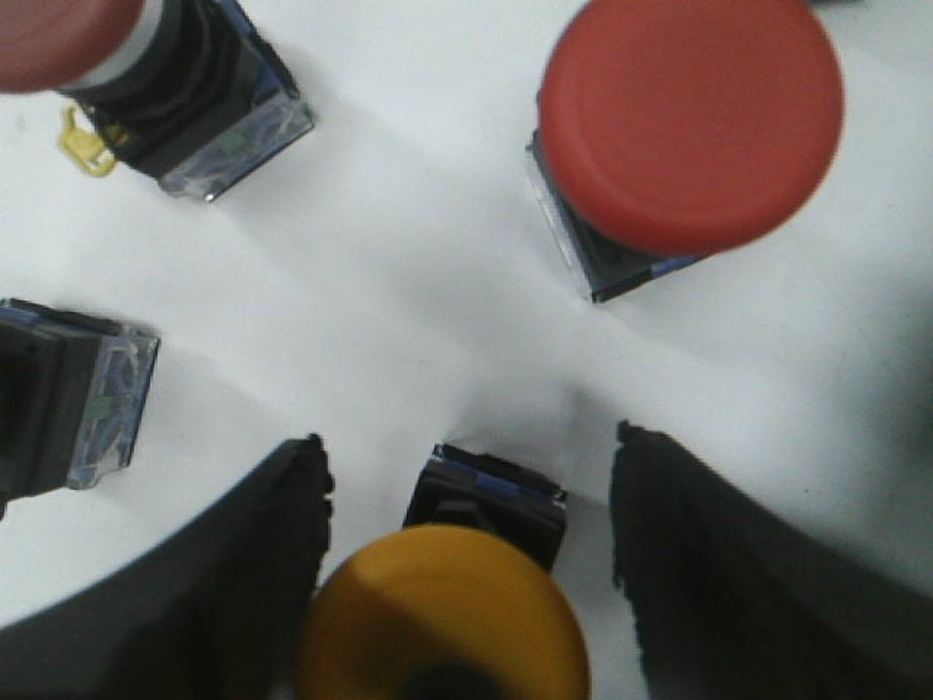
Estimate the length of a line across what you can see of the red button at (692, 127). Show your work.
True span ≈ 3.8 cm
Endpoints: (540, 127), (840, 127)
Span in pixels = 840 − 540 = 300 px
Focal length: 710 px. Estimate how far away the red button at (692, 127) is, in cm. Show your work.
Distance = focal length × true span ÷ span in pixels = 710 × 3.8 ÷ 300 = 9.0 cm
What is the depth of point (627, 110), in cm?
9.1
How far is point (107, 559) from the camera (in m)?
0.17
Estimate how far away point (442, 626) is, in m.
0.09
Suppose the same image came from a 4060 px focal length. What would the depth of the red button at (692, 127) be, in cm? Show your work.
Distance = focal length × true span ÷ span in pixels = 4060 × 3.8 ÷ 300 = 51.4 cm
